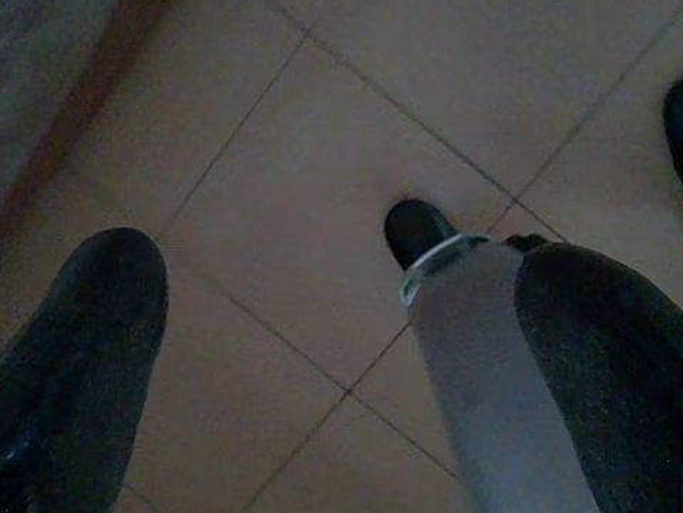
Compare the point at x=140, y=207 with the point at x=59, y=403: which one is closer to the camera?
point at x=59, y=403
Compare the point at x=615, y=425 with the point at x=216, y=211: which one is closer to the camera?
point at x=615, y=425
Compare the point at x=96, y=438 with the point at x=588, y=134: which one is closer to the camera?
point at x=96, y=438
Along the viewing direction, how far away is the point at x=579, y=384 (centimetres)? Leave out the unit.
8.6
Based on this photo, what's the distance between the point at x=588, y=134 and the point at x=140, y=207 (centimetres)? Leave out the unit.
49.2
